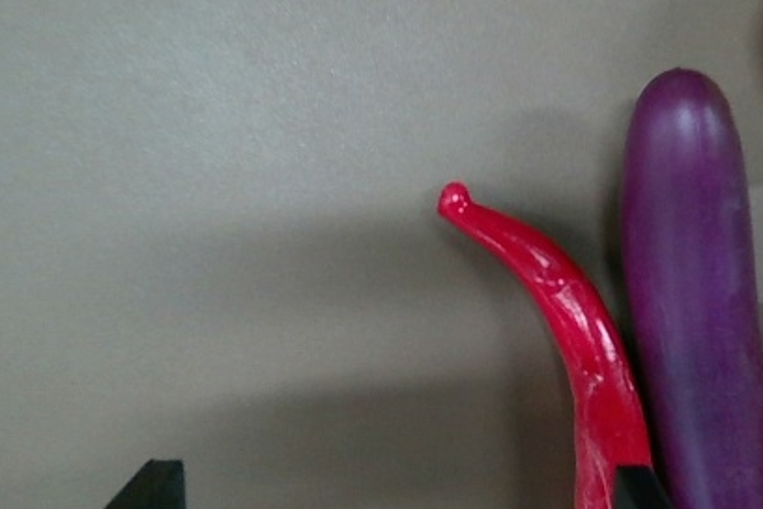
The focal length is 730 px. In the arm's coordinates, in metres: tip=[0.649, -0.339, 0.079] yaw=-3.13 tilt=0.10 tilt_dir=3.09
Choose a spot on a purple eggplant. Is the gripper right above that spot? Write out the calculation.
Purple eggplant: at (685, 201)
Where the gripper would land: (392, 361)
Error right in the picture ≈ 0.087 m
Error up in the picture ≈ 0.056 m
Picture right, in the arm's axes = (cos(yaw), sin(yaw)) = (cos(-3.13), sin(-3.13)) = (-1.000, -0.012)
Picture up, in the arm's axes = (-sin(yaw), cos(yaw)) = (0.012, -1.000)
Move = error right × picture right + error up × picture up = 0.087 × (-1.000, -0.012) + 0.056 × (0.012, -1.000) = (-0.086, -0.057) m
New position = tip + move = (0.649, -0.339) + (-0.086, -0.057) = (0.563, -0.396) m
Distance to move = √((-0.086)² + (-0.057)²) = 0.103 m
Lined up (within 0.02 m)? 0.103 ≥ 0.02, so no
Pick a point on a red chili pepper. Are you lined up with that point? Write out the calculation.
Red chili pepper: at (610, 421)
Where the gripper would land: (392, 361)
Error right in the picture ≈ 0.070 m
Error up in the picture ≈ -0.017 m
Picture right, in the arm's axes = (cos(yaw), sin(yaw)) = (cos(-3.13), sin(-3.13)) = (-1.000, -0.012)
Picture up, in the arm's axes = (-sin(yaw), cos(yaw)) = (0.012, -1.000)
Move = error right × picture right + error up × picture up = 0.070 × (-1.000, -0.012) + (-0.017) × (0.012, -1.000) = (-0.070, 0.016) m
New position = tip + move = (0.649, -0.339) + (-0.070, 0.016) = (0.579, -0.323) m
Distance to move = √((-0.070)² + 0.016²) = 0.072 m
Lined up (within 0.02 m)? 0.072 ≥ 0.02, so no
